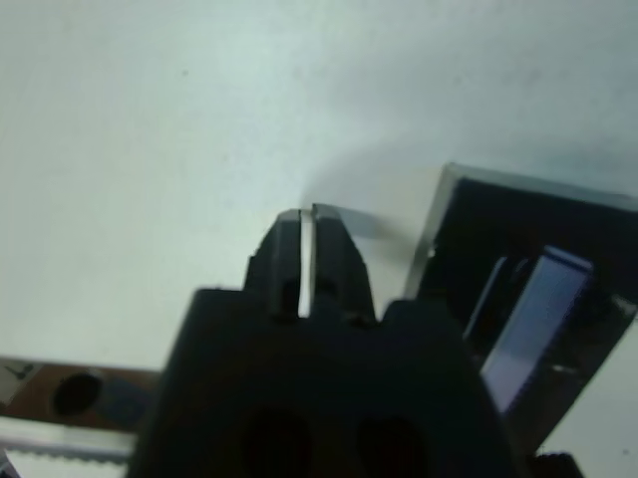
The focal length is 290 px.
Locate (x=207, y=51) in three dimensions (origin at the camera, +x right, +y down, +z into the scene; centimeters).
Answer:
(-3.9, -7.8, 12.0)

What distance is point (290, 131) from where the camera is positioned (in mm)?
121

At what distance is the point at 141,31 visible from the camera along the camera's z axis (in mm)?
126

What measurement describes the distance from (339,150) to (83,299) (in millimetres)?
220

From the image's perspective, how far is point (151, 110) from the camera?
13.9 centimetres

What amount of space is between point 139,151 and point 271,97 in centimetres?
7.9

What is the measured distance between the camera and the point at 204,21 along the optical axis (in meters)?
0.116

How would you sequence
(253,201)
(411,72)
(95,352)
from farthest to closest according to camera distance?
(95,352)
(253,201)
(411,72)

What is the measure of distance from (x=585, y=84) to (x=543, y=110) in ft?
0.042

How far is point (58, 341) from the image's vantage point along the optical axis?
254mm

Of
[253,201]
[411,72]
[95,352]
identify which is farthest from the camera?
[95,352]

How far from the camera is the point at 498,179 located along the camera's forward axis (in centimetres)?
9.7

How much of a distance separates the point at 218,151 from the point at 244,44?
0.044 m

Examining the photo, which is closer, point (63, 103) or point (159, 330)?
point (63, 103)

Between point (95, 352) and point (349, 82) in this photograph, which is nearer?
point (349, 82)

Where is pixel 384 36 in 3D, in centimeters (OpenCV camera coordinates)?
(2.7, -7.0, 10.0)

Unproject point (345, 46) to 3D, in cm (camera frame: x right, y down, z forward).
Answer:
(1.5, -6.9, 10.3)

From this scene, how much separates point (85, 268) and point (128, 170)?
93mm

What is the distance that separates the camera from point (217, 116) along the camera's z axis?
12.9cm

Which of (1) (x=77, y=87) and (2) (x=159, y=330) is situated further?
(2) (x=159, y=330)

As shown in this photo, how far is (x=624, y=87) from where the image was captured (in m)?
0.082

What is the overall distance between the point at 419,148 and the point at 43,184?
22.2 centimetres

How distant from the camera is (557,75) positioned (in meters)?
0.088
